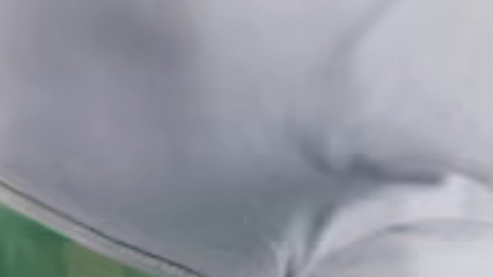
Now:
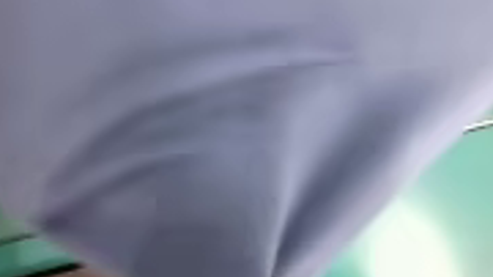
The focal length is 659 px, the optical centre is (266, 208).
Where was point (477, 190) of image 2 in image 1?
out of view
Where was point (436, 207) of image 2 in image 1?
out of view
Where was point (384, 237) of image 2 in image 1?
out of view
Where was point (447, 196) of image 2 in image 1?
out of view
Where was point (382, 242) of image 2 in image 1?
out of view
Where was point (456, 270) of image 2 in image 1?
out of view
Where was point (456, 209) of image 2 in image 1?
out of view
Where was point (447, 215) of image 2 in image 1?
out of view
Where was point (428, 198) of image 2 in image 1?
out of view
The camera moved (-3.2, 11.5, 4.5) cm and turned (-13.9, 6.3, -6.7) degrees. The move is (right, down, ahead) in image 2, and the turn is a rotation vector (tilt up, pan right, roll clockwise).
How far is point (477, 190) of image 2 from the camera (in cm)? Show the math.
In image 1: out of view, so can't triangulate
Estimated depth ≈ 40.0 cm
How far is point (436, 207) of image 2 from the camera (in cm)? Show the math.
In image 1: out of view, so can't triangulate
Estimated depth ≈ 39.1 cm
